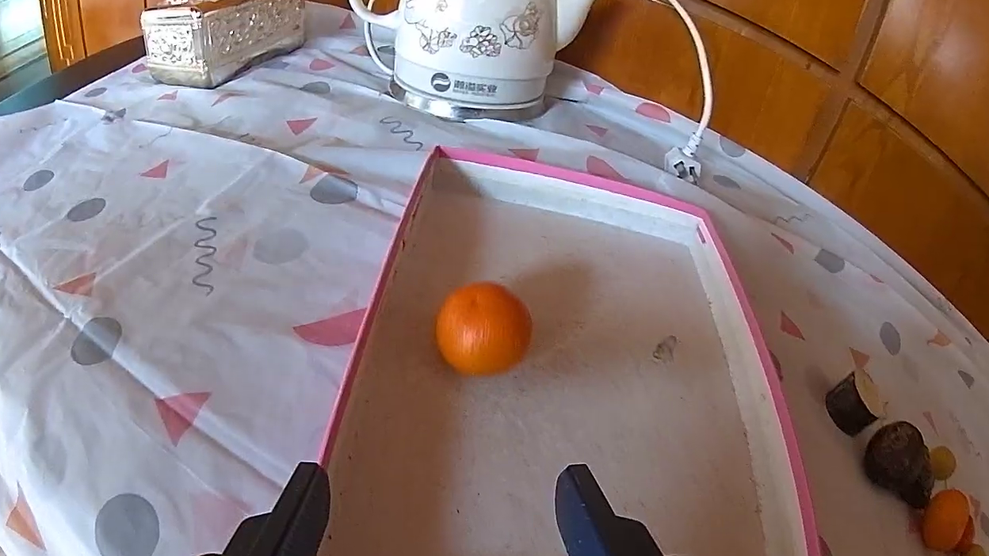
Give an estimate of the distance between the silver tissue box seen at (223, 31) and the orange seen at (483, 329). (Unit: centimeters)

Estimated: 44.0 cm.

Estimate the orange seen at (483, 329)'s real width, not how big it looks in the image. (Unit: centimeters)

roughly 4.0 cm

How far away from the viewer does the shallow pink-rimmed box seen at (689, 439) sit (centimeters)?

19.8 cm, roughly.

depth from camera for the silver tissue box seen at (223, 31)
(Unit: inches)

That's 15.1 in.

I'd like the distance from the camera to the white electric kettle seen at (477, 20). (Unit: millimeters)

The depth is 325 mm.

